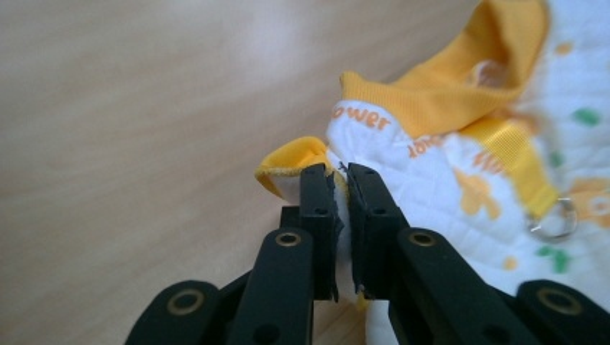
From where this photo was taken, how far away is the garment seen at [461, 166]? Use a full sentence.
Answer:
Along the camera's viewing axis, the garment seen at [461, 166] is 0.131 m out.
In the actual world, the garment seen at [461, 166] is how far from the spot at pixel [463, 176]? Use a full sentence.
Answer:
The distance separating the garment seen at [461, 166] and the spot at pixel [463, 176] is roughly 0.006 m.
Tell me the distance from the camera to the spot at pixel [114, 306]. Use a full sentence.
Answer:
The camera is separated from the spot at pixel [114, 306] by 0.126 m.
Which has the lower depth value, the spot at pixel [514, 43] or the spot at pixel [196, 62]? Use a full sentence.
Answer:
Out of the spot at pixel [514, 43] and the spot at pixel [196, 62], closest to the camera is the spot at pixel [514, 43].
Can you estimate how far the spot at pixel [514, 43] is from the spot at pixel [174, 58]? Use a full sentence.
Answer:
The distance of the spot at pixel [174, 58] from the spot at pixel [514, 43] is about 0.196 m.
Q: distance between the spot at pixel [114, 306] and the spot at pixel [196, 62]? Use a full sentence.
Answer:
Measured in 3D, the distance from the spot at pixel [114, 306] to the spot at pixel [196, 62] is 0.152 m.
